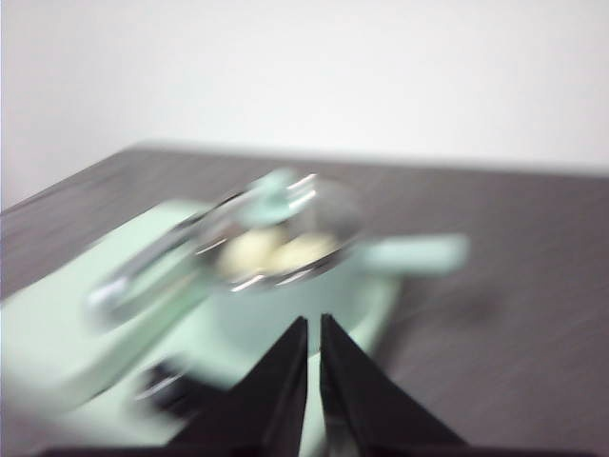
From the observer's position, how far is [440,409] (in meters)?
0.370

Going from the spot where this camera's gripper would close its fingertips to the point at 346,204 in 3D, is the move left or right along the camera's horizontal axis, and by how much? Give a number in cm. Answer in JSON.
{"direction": "right", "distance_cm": 3.2}

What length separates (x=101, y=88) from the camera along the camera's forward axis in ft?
3.443

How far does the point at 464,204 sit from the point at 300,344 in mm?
603

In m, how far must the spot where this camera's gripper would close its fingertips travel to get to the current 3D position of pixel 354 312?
0.272

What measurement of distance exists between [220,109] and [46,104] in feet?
1.866

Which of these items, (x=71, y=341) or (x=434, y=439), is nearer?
(x=434, y=439)

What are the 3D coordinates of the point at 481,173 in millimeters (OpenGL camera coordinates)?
(285, 90, -727)

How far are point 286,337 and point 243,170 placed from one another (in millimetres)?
785

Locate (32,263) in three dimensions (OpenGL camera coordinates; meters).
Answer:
(-0.428, -0.055, -0.661)

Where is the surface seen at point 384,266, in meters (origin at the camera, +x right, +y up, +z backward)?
(0.064, -0.034, -0.376)

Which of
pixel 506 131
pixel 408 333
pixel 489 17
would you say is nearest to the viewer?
pixel 408 333

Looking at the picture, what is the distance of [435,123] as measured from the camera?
0.757 meters

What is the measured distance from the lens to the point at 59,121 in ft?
3.861

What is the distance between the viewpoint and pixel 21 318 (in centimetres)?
40.7

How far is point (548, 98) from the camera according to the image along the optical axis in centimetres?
66.2

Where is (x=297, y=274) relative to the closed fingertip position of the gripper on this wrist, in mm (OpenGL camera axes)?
(-12, -7, -206)

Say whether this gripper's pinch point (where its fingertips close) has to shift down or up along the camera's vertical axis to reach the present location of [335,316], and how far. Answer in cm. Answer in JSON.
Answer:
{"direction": "down", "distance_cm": 4.6}

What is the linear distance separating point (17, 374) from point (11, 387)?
40mm

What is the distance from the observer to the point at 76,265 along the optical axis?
47.4 cm

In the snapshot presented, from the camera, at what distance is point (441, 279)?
1.686 feet

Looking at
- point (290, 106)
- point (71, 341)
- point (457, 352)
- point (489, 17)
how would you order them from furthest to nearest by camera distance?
point (290, 106) → point (489, 17) → point (457, 352) → point (71, 341)

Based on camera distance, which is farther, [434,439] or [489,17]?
[489,17]

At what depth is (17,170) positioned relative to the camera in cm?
138.8

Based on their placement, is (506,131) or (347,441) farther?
(506,131)

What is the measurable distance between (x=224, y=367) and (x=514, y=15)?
2.053 ft

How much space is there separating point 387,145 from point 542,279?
406 millimetres
